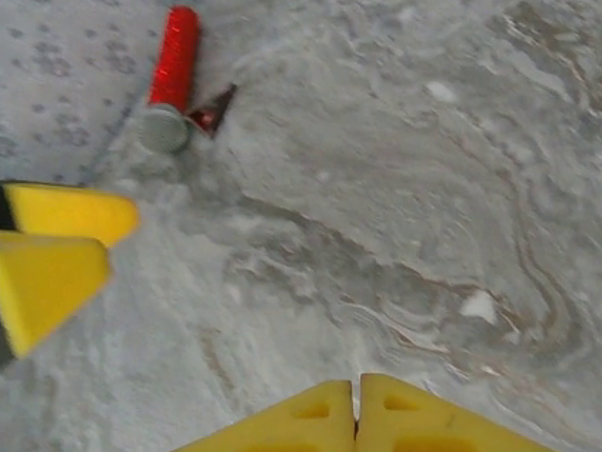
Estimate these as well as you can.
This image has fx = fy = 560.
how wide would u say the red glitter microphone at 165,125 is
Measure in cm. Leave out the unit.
4.1
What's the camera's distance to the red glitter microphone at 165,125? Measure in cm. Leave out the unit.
57.0
